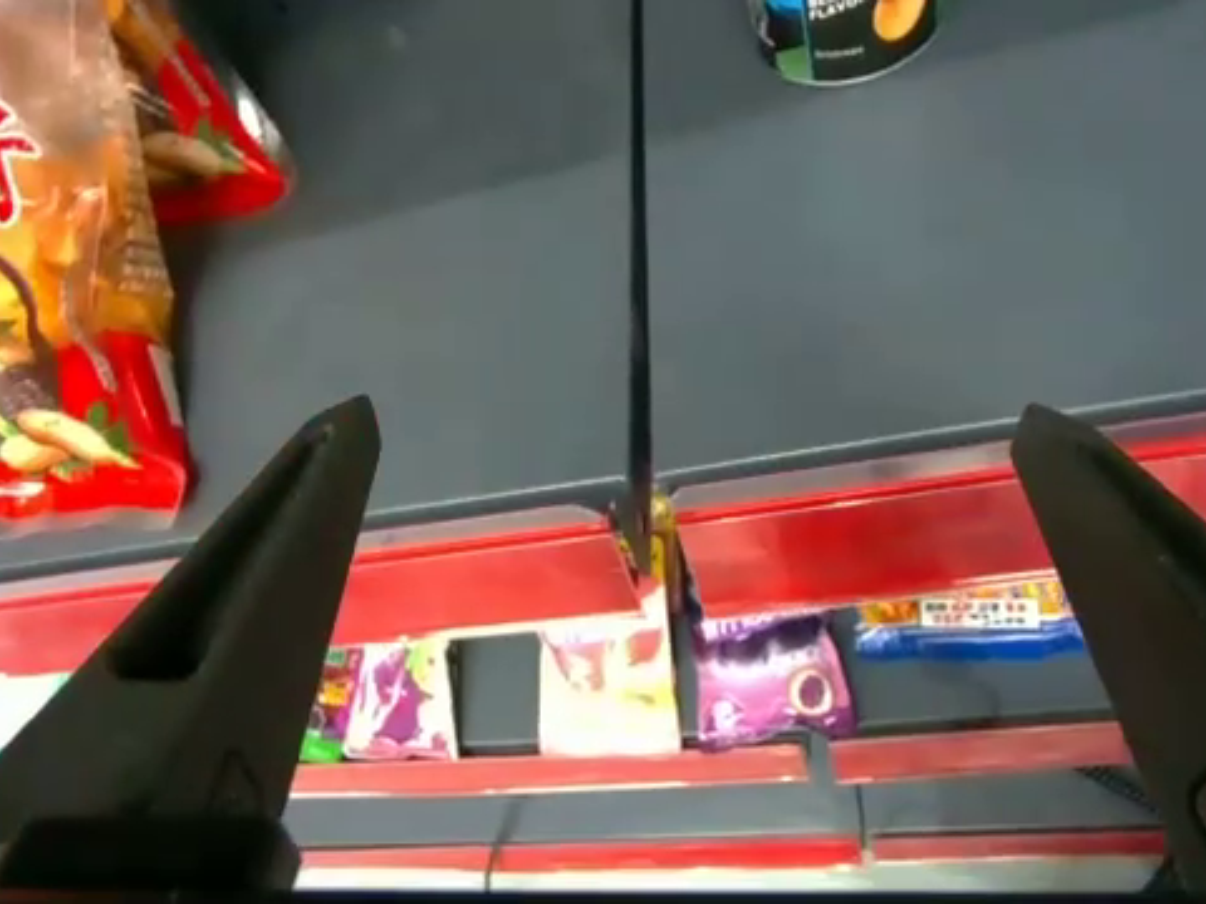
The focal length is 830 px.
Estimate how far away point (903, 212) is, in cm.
25.2
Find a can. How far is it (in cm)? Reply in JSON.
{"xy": [832, 41], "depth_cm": 27.4}
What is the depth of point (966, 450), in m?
0.211
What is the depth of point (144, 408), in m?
0.288
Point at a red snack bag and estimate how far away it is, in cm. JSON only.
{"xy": [6, 398], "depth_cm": 26.9}
